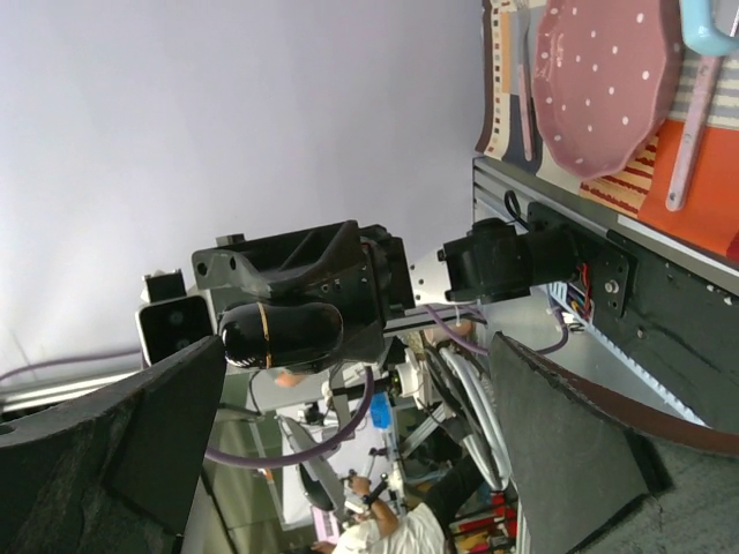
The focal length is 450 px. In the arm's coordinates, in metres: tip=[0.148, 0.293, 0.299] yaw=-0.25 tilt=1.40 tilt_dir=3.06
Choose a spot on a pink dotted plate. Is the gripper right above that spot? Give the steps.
Pink dotted plate: at (601, 81)
Where the gripper would land: right of the picture
Offset right in the picture ≈ -0.267 m
Offset up in the picture ≈ -0.119 m
Picture right, in the arm's axes = (cos(yaw), sin(yaw)) = (cos(-0.25), sin(-0.25)) = (0.969, -0.247)
Picture up, in the arm's axes = (-sin(yaw), cos(yaw)) = (0.247, 0.969)
Move = offset right × picture right + offset up × picture up = -0.267 × (0.969, -0.247) + (-0.119) × (0.247, 0.969) = (-0.288, -0.049) m
Goal = tip + move = (0.148, 0.293) + (-0.288, -0.049) = (-0.140, 0.244) m
Distance to move = √((-0.288)² + (-0.049)²) = 0.292 m
Lined up (within 0.02 m)? 0.292 ≥ 0.02, so no
